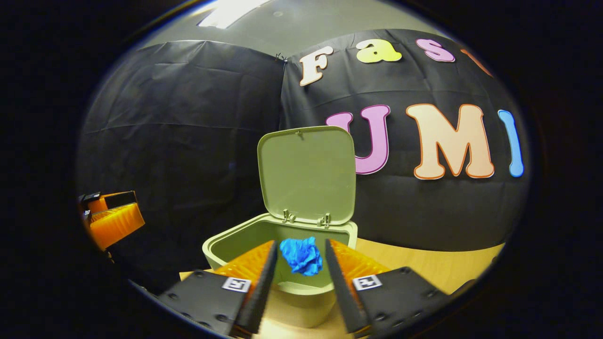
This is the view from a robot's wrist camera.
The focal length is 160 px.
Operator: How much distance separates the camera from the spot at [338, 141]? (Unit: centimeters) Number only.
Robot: 25.4
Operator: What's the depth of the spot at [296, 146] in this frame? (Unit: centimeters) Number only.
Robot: 28.2
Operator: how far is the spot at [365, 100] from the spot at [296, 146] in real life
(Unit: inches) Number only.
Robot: 19.0
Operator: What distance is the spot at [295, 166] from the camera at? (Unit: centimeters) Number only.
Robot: 29.3
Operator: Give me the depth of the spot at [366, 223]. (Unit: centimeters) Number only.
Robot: 58.3
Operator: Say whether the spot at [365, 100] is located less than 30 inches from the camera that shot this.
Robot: yep
